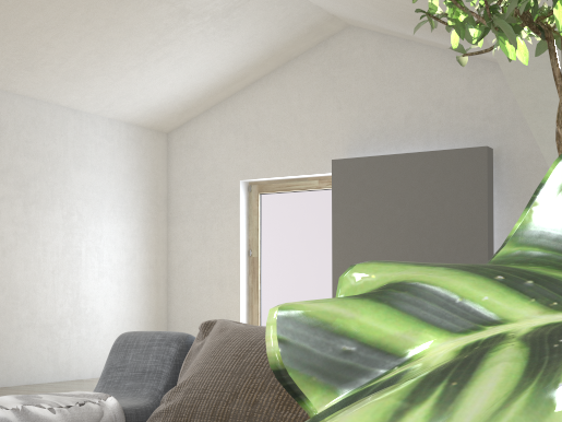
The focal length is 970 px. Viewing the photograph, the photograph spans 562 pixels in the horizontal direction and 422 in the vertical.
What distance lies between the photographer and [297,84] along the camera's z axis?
1061cm

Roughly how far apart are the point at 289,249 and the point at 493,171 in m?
2.45

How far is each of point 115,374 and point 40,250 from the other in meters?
7.45

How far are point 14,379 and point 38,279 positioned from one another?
3.31 ft

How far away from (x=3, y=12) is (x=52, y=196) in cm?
223

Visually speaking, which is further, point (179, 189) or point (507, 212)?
point (179, 189)

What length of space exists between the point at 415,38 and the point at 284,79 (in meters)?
1.61

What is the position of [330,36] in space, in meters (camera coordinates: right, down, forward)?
(0.51, -1.83, 10.45)

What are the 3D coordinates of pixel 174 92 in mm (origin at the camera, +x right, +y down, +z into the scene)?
(-1143, -1255, 10393)

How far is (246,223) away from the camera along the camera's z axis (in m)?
10.9

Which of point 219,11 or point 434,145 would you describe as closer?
point 219,11

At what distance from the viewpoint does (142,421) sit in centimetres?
202

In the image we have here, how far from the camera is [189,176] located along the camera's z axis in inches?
441

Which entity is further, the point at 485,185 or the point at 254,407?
the point at 485,185

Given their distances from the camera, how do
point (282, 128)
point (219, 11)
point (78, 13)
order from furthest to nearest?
point (282, 128), point (219, 11), point (78, 13)

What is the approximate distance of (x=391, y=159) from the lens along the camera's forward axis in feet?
31.7

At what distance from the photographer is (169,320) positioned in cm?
1116

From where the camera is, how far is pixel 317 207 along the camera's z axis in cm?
1060

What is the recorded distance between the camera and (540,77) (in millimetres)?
6789

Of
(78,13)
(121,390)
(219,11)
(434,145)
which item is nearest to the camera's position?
(121,390)

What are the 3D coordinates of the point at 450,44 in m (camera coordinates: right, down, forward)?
(1.58, -1.55, 9.32)

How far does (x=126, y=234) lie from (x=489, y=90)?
409 cm

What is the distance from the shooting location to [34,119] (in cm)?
942
